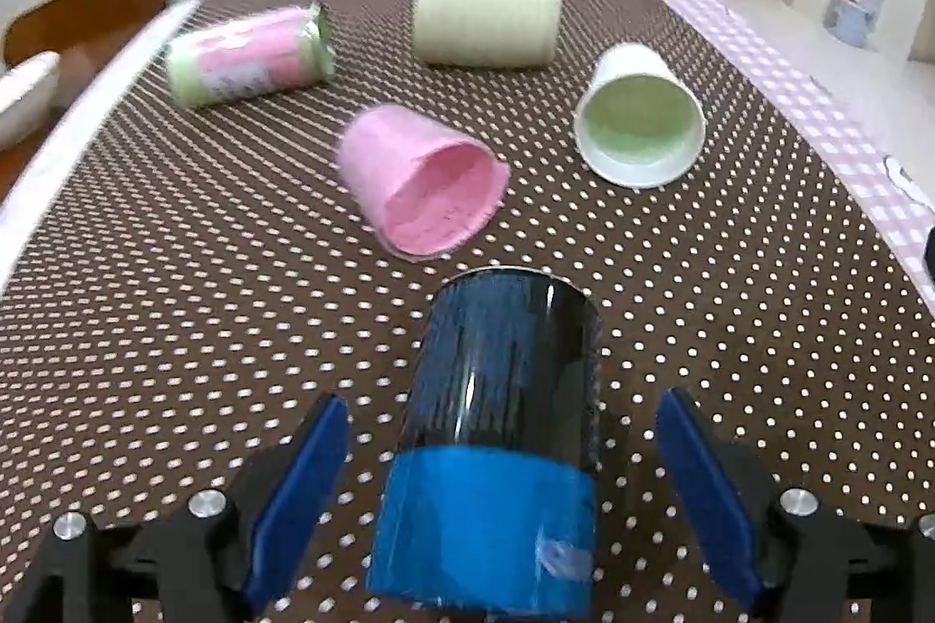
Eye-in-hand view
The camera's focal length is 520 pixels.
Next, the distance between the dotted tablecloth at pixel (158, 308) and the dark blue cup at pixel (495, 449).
Approximately 217 mm.
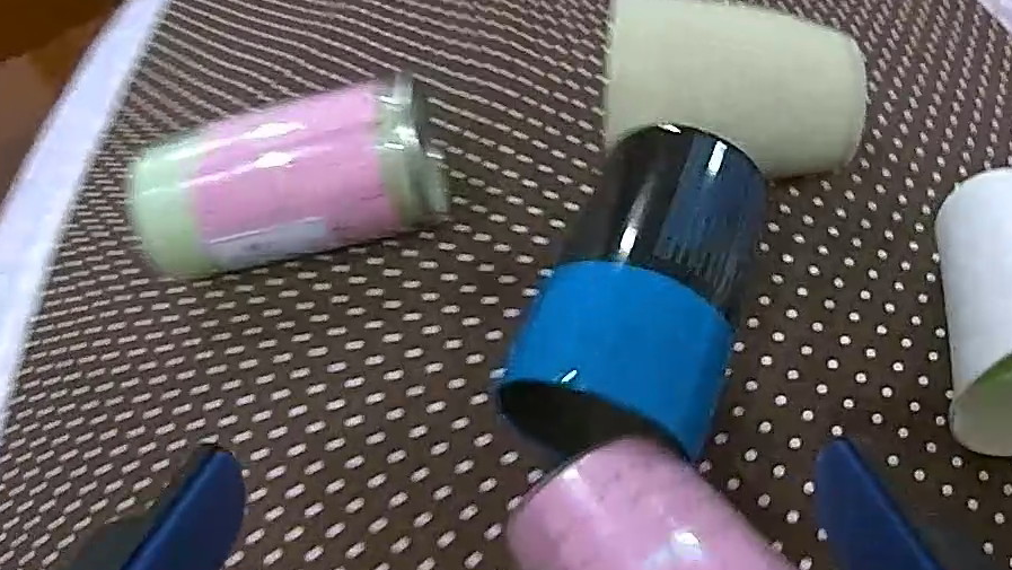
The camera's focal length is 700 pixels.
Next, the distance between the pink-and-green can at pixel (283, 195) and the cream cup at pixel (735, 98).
Approximately 179 mm.
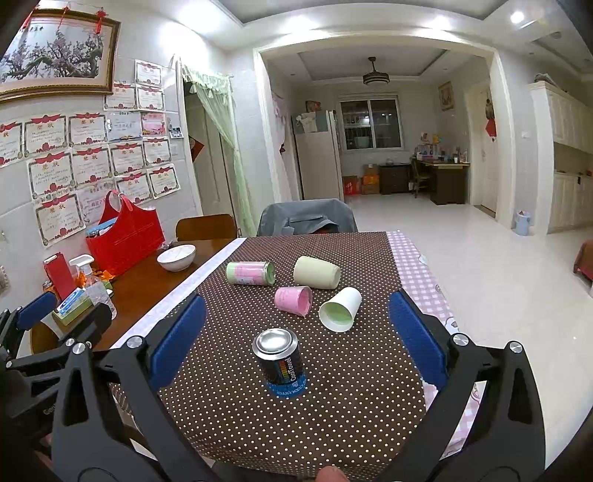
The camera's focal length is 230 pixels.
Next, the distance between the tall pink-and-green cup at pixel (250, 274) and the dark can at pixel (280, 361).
Approximately 367 mm.
